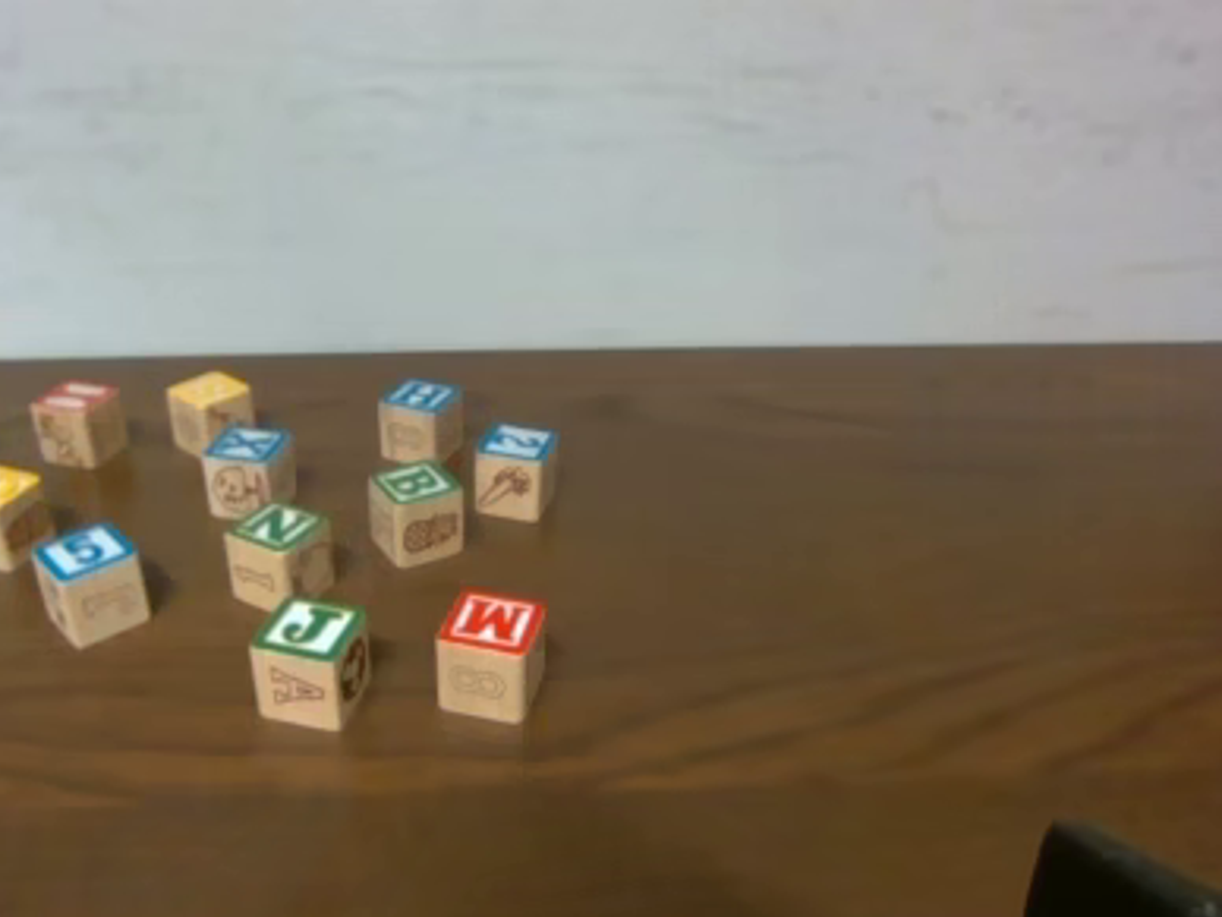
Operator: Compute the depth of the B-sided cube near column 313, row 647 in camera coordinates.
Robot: It's roughly 32.7 cm from the lens.
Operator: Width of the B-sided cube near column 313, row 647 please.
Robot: Maybe 4.1 cm.
